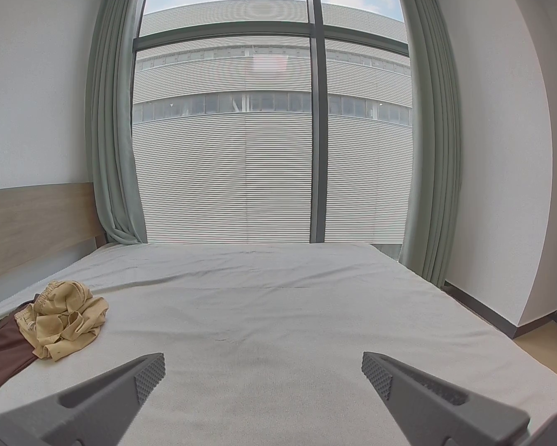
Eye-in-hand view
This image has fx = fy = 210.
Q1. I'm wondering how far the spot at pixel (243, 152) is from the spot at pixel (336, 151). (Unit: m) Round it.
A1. Close to 0.65 m.

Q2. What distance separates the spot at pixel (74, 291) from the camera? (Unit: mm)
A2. That's 430 mm.

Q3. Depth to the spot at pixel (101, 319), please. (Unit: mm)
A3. About 470 mm from the camera.

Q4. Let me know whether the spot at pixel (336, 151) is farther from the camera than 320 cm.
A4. Nope.

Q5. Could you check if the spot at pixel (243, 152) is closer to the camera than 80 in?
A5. Yep.

